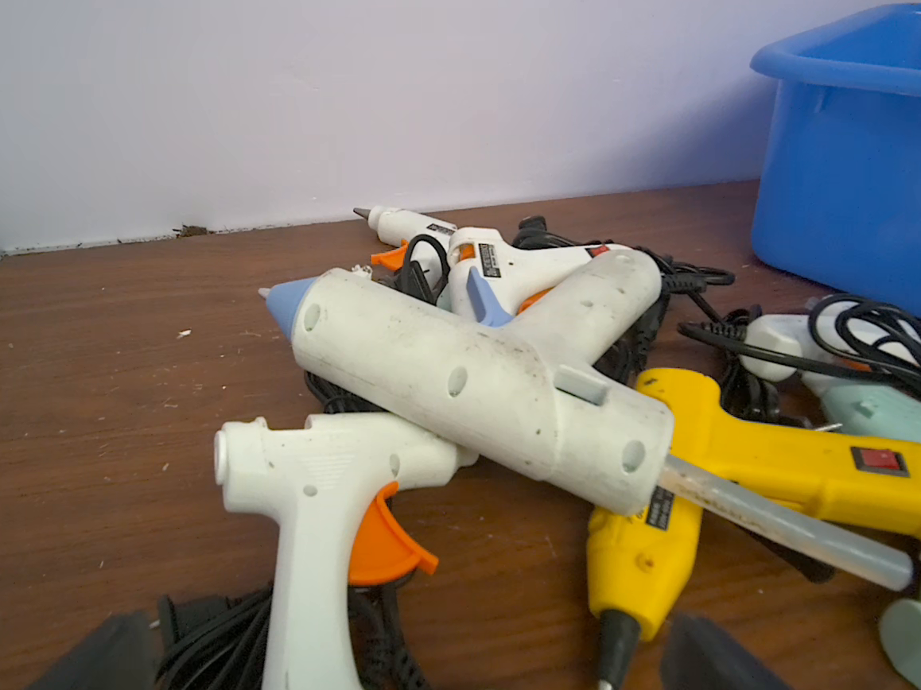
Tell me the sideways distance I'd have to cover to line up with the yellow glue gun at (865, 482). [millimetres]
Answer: 171 millimetres right
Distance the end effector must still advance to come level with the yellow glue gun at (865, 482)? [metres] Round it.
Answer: 0.09 metres
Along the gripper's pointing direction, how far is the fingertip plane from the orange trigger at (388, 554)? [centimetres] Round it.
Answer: 6 centimetres
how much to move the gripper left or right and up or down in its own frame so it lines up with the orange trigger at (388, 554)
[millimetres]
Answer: 3 millimetres left and 54 millimetres down
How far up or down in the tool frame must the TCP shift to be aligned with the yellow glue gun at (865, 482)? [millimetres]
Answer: 48 millimetres down
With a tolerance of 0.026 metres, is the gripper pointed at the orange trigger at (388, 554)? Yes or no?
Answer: no
